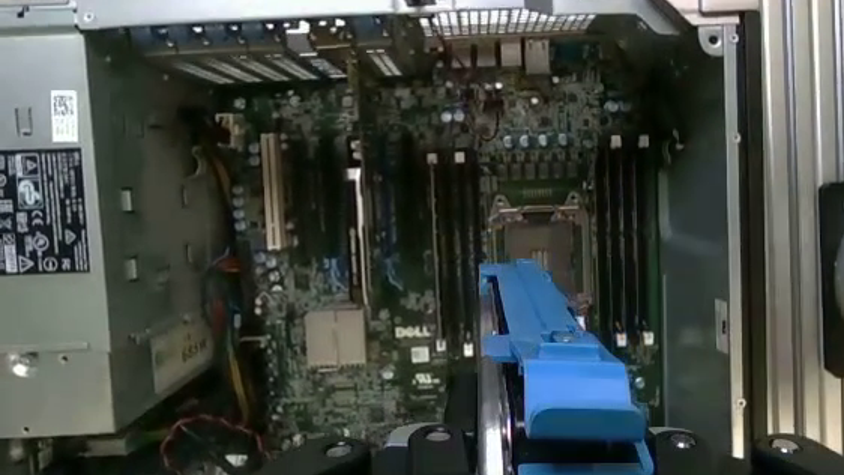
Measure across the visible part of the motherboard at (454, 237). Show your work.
Physical size ≈ 31.6 cm
Edges: (241, 253), (655, 223)
Size in the image = √((655 − 241)² + (253 − 223)²) = 415 px
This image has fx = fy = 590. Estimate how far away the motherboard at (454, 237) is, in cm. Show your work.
Depth = focal length × physical size ÷ size in the image = 590 × 31.6 ÷ 415 = 44.9 cm
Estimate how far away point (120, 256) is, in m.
0.317
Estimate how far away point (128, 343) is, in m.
0.322
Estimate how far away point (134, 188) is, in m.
0.333
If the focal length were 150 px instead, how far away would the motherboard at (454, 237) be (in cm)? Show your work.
Depth = focal length × physical size ÷ size in the image = 150 × 31.6 ÷ 415 = 11.4 cm
